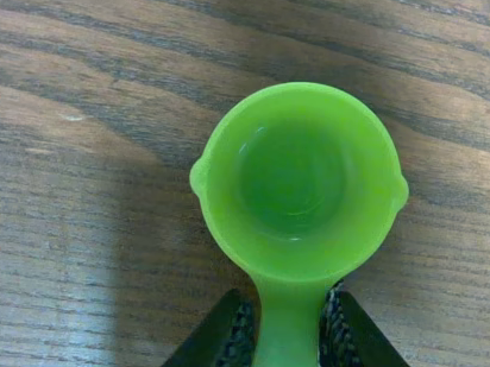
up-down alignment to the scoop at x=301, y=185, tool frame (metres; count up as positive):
0.028
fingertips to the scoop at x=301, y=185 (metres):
0.032
